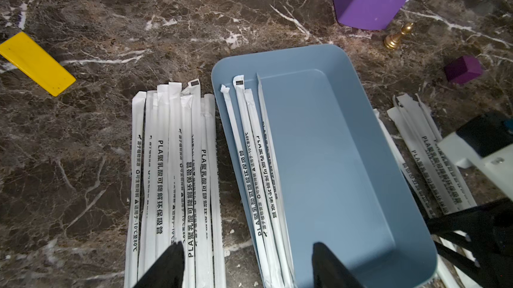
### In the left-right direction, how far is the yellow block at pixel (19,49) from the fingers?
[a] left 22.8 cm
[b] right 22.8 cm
[a]

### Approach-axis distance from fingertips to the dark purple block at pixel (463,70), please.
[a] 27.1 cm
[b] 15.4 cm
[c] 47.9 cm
[a]

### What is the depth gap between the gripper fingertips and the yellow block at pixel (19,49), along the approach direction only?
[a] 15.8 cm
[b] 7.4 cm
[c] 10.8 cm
[a]

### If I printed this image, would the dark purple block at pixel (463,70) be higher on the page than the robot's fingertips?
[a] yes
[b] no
[a]

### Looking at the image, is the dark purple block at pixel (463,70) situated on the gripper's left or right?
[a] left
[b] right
[b]

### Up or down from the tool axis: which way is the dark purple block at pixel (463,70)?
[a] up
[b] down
[a]

